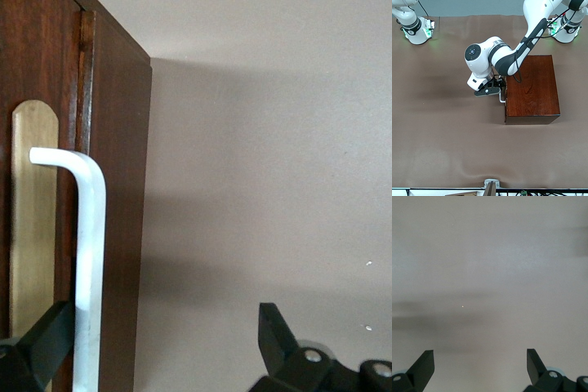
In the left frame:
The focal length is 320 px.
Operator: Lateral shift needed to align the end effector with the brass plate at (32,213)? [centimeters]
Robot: Left by 5.9 centimeters.
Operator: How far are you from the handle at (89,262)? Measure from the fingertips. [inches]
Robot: Around 2.1 inches.
